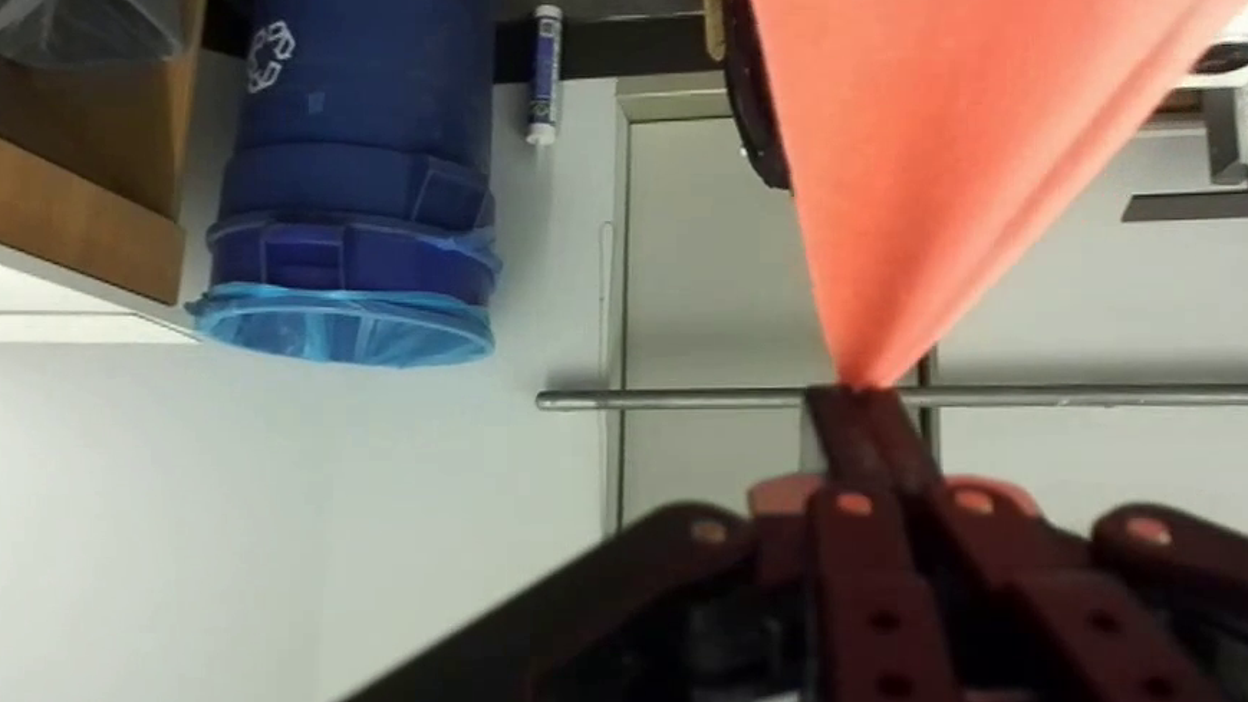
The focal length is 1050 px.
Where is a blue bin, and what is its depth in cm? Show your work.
Position in the image: (358, 122)
Edge pixels: (239, 112), (490, 138)
Span in pixels = sqrt((490 - 239)**2 + (138 - 112)**2) = 252 px
Real span ~ 52.6 cm
Depth = focal length * real span / span in pixels = 1050 * 52.6 / 252 = 219.2 cm
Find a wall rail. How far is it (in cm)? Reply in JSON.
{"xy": [1162, 395], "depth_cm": 218.7}
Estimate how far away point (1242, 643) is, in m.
0.11
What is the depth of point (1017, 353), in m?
2.31
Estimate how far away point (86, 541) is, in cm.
221.0
